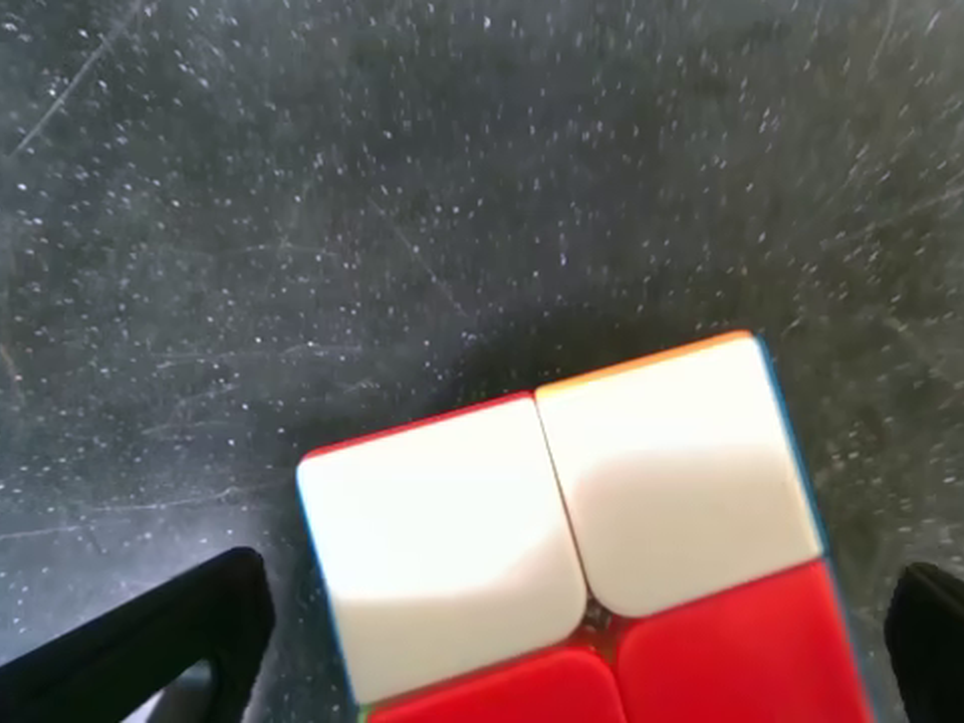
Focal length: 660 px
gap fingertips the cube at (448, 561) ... 3.6 cm
